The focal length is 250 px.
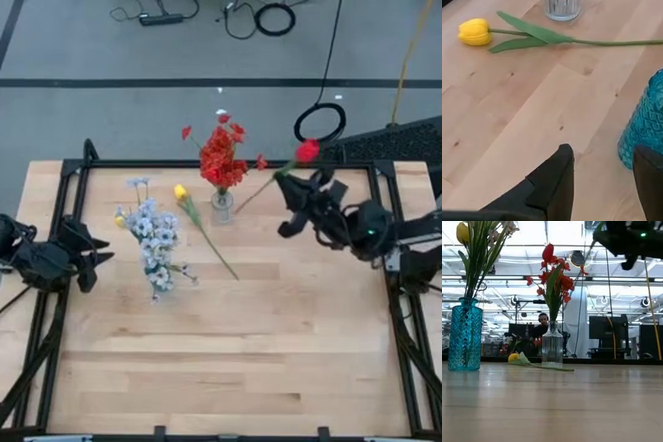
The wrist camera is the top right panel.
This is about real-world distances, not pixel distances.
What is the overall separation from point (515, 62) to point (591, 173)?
18.3cm

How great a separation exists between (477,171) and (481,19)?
207mm

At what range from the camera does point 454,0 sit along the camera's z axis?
0.423 meters

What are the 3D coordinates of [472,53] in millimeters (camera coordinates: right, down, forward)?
(-109, -78, 364)

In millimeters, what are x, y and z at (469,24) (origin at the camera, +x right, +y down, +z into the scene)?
(-111, -116, 357)

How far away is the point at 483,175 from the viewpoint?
27.6 centimetres

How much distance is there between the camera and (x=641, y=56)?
35.7 centimetres

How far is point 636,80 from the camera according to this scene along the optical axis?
1.101 ft

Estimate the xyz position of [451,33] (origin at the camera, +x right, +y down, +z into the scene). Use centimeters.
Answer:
(-14.4, -11.2, 38.5)

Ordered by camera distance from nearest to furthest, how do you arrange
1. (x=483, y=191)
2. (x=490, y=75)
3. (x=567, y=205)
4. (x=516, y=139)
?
1. (x=567, y=205)
2. (x=483, y=191)
3. (x=516, y=139)
4. (x=490, y=75)

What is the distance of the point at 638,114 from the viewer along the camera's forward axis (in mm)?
217

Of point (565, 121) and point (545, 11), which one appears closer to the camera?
point (565, 121)

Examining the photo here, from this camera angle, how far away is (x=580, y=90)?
32.8cm

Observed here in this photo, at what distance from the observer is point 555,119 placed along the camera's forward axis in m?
0.308

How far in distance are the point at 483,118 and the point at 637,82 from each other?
0.203m

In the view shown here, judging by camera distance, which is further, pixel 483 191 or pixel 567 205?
pixel 483 191

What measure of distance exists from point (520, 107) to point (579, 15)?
0.619 ft

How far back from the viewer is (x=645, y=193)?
0.087 metres

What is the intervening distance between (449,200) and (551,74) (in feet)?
0.625

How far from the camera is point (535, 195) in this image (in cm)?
6.4

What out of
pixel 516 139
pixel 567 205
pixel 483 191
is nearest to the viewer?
pixel 567 205

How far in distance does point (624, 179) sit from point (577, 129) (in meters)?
0.079

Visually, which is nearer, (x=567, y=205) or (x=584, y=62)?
(x=567, y=205)
